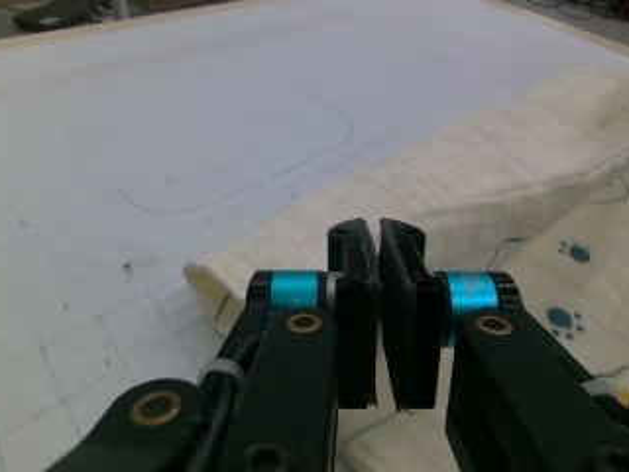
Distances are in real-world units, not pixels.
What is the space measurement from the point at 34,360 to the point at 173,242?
0.068 meters

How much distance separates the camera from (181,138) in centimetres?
25.2

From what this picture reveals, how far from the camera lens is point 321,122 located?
0.905ft

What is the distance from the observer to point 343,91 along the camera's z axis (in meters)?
0.309

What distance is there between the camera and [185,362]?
15.4 centimetres

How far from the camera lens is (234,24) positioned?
1.261ft

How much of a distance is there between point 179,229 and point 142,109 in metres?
0.115

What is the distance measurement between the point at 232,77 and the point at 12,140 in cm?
14.3

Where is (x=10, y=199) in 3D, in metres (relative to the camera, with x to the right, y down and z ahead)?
(-0.144, -0.017, 0.207)

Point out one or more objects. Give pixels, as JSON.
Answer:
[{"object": "cloth", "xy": [541, 168]}]

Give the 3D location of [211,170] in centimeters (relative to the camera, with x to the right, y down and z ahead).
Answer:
(-5.6, -3.6, 23.4)

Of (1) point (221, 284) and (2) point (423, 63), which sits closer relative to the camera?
(1) point (221, 284)

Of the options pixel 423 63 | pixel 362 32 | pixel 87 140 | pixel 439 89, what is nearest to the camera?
pixel 87 140

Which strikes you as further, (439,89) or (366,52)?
(366,52)

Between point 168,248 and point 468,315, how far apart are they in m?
0.150

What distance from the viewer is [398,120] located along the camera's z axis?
0.934 ft

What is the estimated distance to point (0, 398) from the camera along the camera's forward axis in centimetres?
14.1

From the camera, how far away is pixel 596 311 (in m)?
0.183
